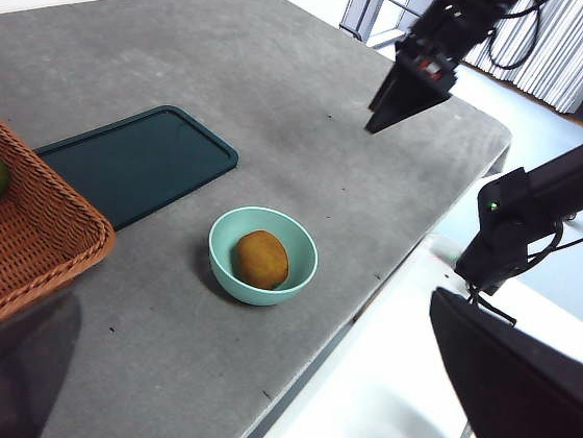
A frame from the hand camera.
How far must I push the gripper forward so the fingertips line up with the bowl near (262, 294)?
30.1 cm
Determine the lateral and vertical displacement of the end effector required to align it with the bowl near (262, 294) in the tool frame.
0.4 cm right, 19.3 cm down
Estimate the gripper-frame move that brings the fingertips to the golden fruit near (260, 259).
0.2 cm right, 17.7 cm down, 34.5 cm forward
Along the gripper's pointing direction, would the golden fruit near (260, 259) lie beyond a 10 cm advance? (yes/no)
yes
